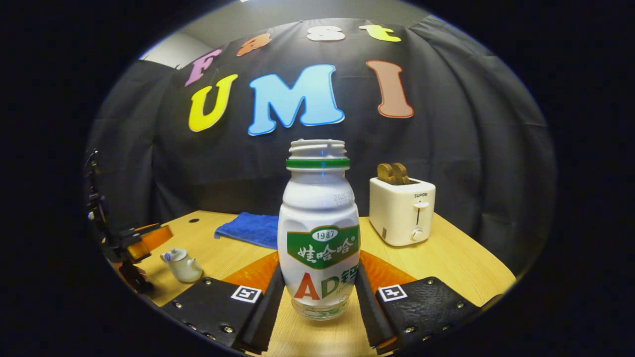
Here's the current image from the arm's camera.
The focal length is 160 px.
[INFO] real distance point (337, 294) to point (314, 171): 10.5 centimetres
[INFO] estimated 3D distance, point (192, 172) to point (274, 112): 54.5 centimetres
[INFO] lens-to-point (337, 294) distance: 9.1 centimetres
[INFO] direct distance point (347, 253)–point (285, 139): 51.8 centimetres
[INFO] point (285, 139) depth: 53.4 centimetres
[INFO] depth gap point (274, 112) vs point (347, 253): 43.1 centimetres
